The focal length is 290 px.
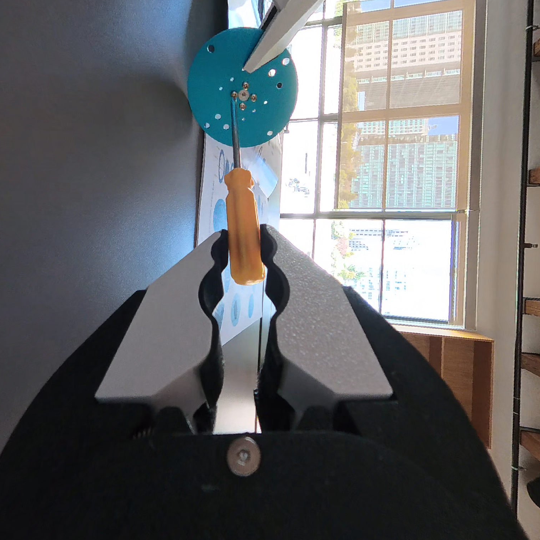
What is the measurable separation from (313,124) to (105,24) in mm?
3960

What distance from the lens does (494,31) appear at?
2.979m

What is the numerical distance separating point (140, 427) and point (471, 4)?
192.82 inches

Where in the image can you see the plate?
(228, 125)

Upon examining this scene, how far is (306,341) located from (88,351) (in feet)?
0.187

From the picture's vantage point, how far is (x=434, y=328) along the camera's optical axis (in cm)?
313.8

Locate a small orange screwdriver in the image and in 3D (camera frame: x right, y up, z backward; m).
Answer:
[242, 229], at (-0.014, 0.021, -0.141)

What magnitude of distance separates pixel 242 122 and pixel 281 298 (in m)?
0.172

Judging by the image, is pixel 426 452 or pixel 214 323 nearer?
pixel 426 452

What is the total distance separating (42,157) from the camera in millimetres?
93

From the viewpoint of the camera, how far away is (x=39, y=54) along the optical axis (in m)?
0.089

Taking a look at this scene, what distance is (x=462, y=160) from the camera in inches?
129.39

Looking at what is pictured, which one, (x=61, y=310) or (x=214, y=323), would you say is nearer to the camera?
(x=214, y=323)

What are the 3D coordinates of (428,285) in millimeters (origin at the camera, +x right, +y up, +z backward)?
(1765, -159, -3401)

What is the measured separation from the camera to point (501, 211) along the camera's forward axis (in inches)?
118.33

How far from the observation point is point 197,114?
206 mm

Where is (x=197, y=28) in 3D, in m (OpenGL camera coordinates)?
(-0.055, 0.179, -0.200)

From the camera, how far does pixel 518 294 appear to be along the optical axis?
8.536 ft

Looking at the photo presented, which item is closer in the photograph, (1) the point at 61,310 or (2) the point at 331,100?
(1) the point at 61,310
